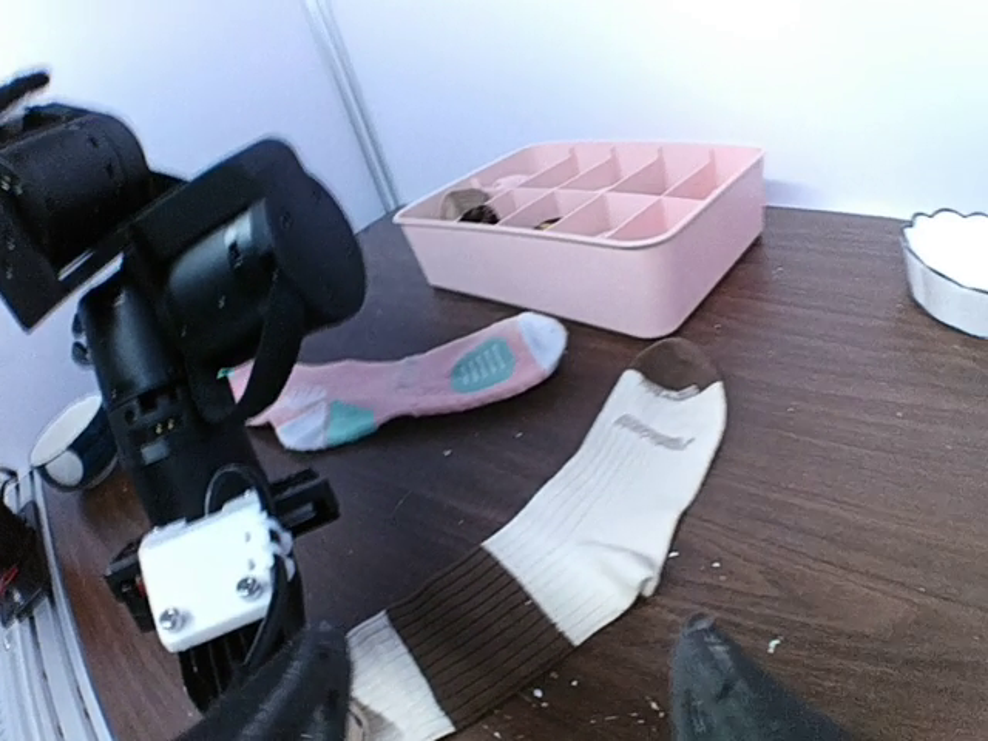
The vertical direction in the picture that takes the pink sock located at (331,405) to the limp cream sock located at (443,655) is down.
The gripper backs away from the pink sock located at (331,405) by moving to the right.
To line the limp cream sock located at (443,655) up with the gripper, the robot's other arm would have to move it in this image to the right.
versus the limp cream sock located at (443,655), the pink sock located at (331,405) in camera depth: farther
